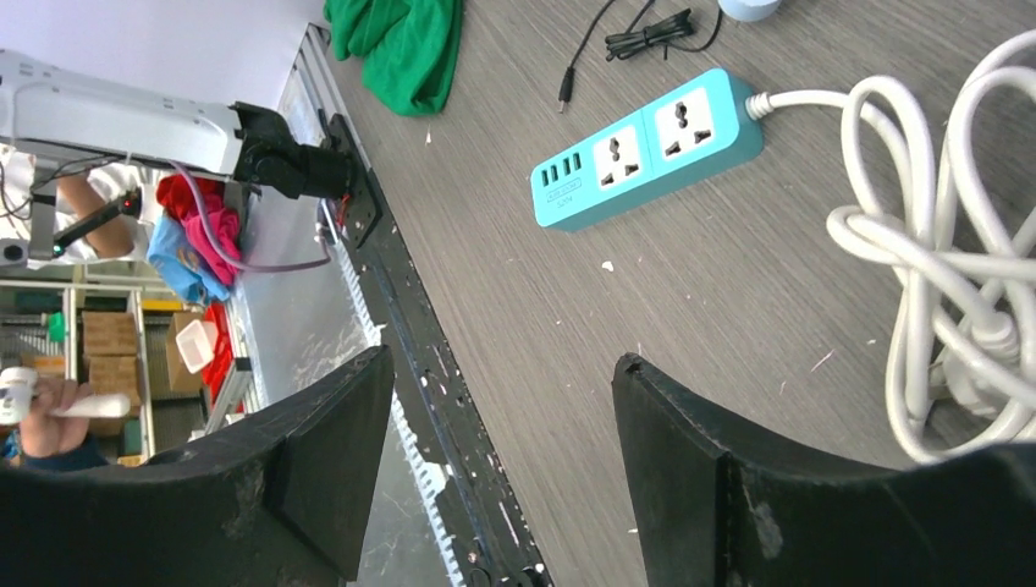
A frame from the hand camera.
Query: Please tell me how long the teal power strip is. [inches] Answer in a sentence.
Result: I'd say 6.2 inches.
Query: Can I get the width of the teal power strip in inches? Tell me briefly.
Result: The teal power strip: about 2.2 inches.
